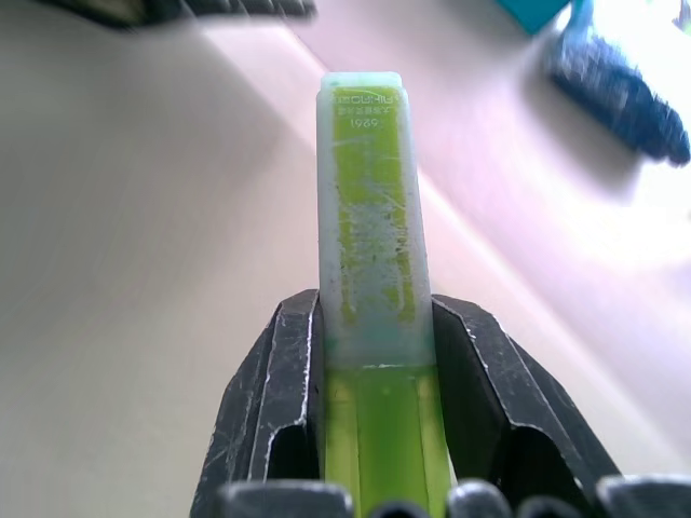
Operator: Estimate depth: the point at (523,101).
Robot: About 27.5 cm.
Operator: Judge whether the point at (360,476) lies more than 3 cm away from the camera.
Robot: Yes.
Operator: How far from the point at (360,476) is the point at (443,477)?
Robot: Around 1.5 cm.
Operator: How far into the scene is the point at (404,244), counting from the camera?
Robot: Around 9.0 cm.
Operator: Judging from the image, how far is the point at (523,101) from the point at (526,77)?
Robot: Approximately 2.5 cm.
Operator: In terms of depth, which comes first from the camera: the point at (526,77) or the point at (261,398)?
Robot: The nearer one is the point at (261,398).
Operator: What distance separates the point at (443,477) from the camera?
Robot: Maybe 7.6 cm.
